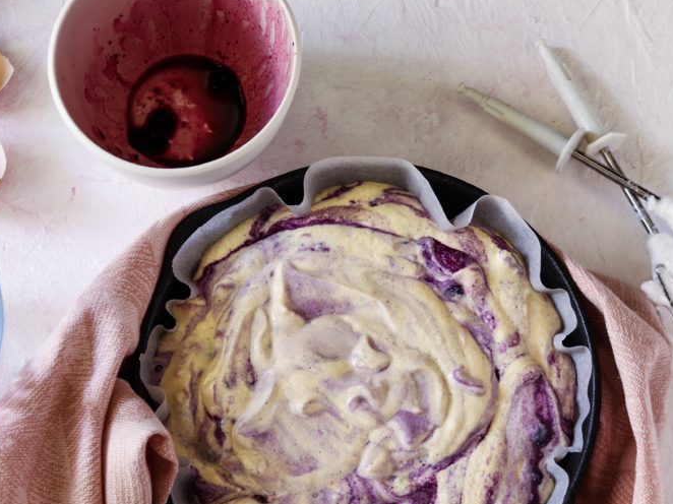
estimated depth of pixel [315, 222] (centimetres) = 68.3
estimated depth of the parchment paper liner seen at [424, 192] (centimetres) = 68.1
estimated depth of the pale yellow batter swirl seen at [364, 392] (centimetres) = 66.8
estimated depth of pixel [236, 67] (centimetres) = 72.7
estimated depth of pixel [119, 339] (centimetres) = 66.2
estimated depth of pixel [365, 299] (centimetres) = 67.5
